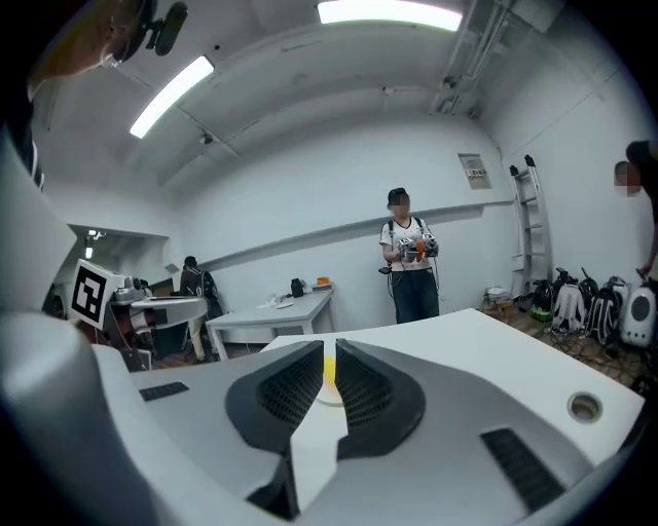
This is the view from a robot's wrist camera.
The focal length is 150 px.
**Question:** How far does the surface at (422, 354) lie from the point of view of this shot? Answer in cm.
**Answer:** Approx. 36 centimeters

**Question:** Depth to the surface at (313, 305), please. Answer in cm.
**Answer:** Approx. 122 centimeters

**Question:** Compute the norm of the vector from the surface at (258, 156) to the surface at (463, 351). Answer in cm.
**Answer:** Approx. 295 centimeters

**Question:** Can you measure the surface at (422, 354) to the surface at (267, 273)? Answer in cm.
**Answer:** Approx. 210 centimeters

**Question:** Is it the surface at (267, 273) or the surface at (463, 351) that's closer to the camera?
**Answer:** The surface at (463, 351)

**Question:** Looking at this photo, what's the depth of the surface at (325, 282)? Answer in cm.
**Answer:** Approx. 191 centimeters

**Question:** Between the surface at (258, 156) and the surface at (432, 241), which is nearer the lens?
**Answer:** The surface at (432, 241)

